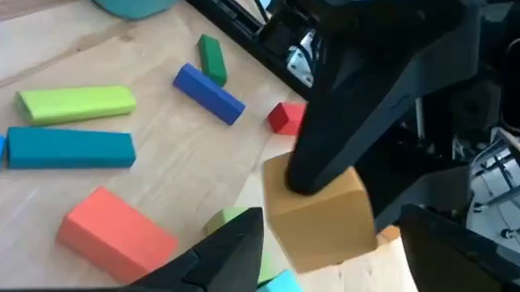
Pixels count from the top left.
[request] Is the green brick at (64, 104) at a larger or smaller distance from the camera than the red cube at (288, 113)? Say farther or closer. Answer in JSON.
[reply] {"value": "closer"}
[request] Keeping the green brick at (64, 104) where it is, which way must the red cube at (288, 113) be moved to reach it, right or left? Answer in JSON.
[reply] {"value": "left"}
